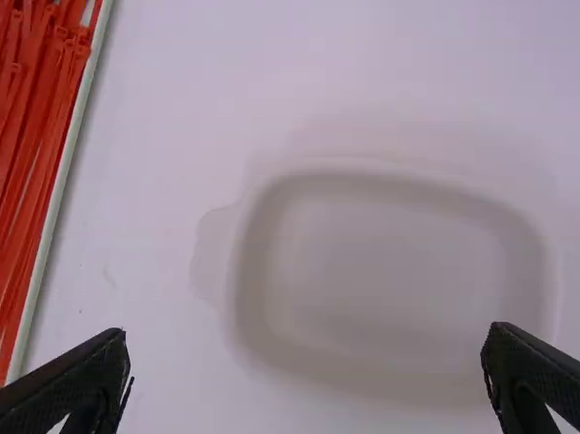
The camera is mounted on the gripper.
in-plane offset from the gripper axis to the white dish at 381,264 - right: 5.1 centimetres / down: 7.5 centimetres
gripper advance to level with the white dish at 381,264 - 14.8 centimetres
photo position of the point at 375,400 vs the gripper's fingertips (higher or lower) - lower
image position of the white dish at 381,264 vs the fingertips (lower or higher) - higher
